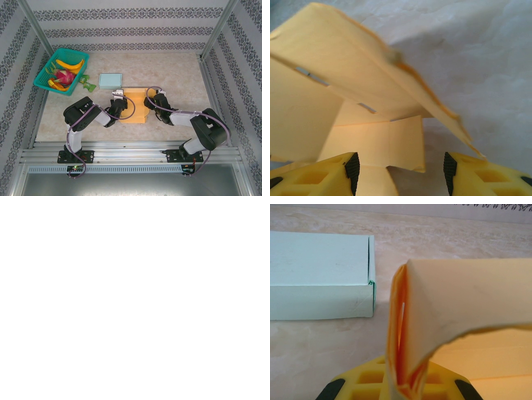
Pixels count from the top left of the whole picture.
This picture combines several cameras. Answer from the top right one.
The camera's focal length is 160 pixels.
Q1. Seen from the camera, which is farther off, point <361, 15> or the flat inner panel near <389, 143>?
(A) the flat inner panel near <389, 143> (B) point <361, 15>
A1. (B)

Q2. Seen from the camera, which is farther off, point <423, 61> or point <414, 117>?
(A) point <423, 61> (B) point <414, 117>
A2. (A)

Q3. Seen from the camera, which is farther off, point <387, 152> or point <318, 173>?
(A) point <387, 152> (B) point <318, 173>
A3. (A)

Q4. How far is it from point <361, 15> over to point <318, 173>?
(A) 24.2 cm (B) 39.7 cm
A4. (A)

